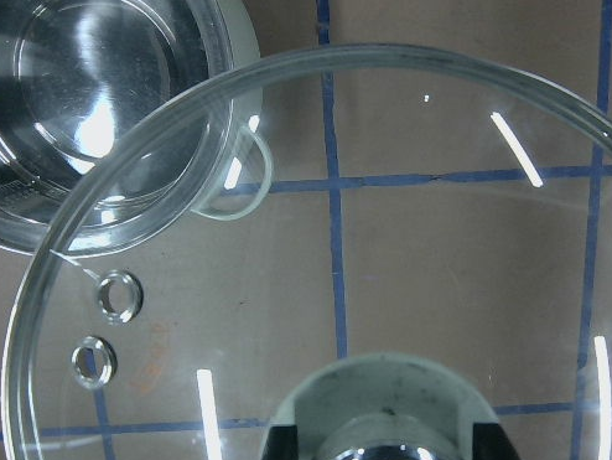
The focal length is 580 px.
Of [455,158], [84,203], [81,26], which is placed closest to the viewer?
[84,203]

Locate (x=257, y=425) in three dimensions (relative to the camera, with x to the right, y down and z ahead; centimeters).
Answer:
(-4.6, 18.5, 54.4)

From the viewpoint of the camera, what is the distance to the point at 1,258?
551 mm

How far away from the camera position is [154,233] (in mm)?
399

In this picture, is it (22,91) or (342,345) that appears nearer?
(22,91)

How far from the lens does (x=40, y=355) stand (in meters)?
0.20

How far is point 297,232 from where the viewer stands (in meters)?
0.53

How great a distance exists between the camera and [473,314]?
541 millimetres

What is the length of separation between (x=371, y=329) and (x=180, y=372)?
18.7 cm

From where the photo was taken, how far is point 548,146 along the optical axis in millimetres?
499

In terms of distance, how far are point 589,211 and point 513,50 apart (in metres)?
0.16

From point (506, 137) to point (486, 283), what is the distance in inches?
5.36

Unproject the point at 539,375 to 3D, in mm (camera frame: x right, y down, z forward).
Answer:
(230, 143, 551)

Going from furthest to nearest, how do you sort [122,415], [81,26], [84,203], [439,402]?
[122,415]
[81,26]
[84,203]
[439,402]

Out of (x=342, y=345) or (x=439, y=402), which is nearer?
(x=439, y=402)

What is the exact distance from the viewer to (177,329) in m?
0.55

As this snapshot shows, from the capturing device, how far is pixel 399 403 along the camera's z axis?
5.88 inches

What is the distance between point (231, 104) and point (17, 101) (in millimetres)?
353

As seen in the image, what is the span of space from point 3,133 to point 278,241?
0.24 meters

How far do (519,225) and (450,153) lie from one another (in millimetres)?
94

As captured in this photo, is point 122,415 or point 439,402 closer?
point 439,402

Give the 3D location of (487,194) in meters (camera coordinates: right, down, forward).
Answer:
(0.164, -0.033, 0.513)

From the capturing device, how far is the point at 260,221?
0.53m
